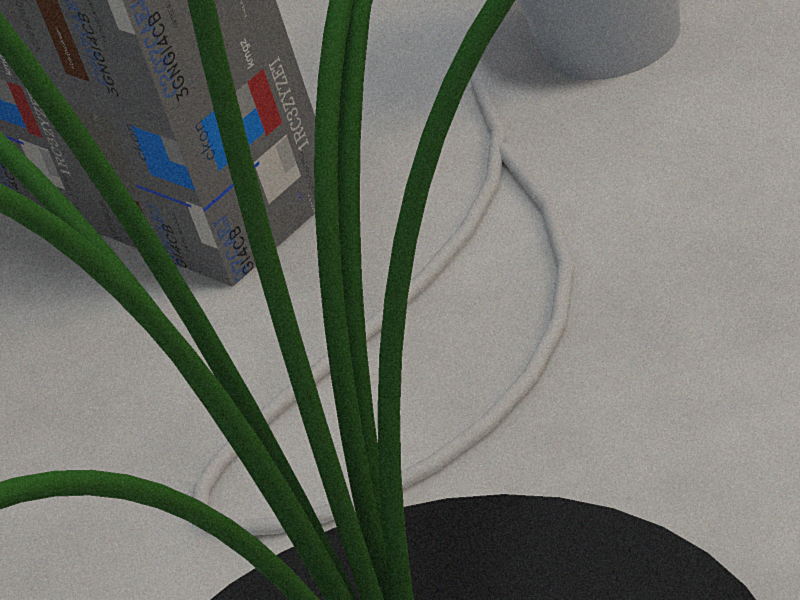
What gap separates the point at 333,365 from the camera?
0.437m

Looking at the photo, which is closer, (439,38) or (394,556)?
(394,556)

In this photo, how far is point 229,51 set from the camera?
2.657 feet

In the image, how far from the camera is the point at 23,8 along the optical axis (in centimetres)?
81.6

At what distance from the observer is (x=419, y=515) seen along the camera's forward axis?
0.541 meters

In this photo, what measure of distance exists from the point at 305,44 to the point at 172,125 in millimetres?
157

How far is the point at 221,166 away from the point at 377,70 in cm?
11.9

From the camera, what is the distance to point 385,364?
42.8 cm

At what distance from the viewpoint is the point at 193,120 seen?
0.807m

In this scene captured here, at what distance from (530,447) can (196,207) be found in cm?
15.1

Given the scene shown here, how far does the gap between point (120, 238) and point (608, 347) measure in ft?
0.646

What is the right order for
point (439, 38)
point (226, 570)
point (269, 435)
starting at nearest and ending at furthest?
1. point (269, 435)
2. point (226, 570)
3. point (439, 38)

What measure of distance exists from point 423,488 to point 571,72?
7.99 inches

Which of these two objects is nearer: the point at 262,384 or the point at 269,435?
the point at 269,435

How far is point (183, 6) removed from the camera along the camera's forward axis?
789 millimetres

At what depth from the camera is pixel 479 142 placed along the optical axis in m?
0.871

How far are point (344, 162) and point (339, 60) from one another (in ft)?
0.060

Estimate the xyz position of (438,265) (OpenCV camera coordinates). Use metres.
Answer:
(0.013, -0.011, 0.818)

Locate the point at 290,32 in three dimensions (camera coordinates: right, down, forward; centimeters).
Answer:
(-4.2, -10.2, 95.7)

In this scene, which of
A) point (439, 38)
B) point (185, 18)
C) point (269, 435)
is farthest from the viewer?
point (439, 38)

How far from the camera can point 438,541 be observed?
534 millimetres

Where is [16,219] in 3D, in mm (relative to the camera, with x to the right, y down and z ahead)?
(-58, -12, 377)

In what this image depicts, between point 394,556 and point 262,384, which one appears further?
point 262,384
